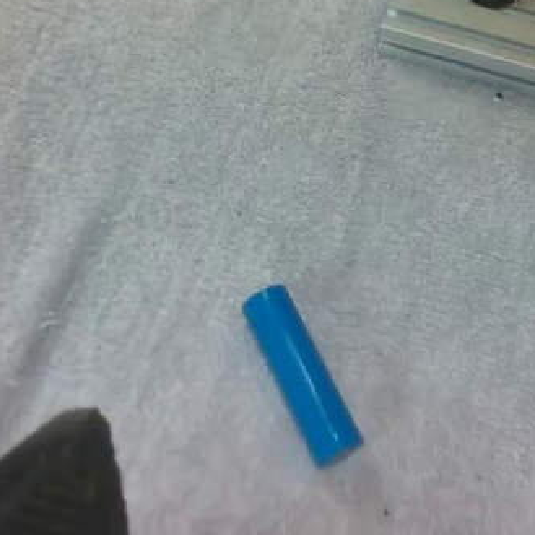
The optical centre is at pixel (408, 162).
Query: Measured from the camera, what are the coordinates of the blue cylinder along x forward, y right, z down? Please use meters.
Result: (0.338, -0.033, 0.077)
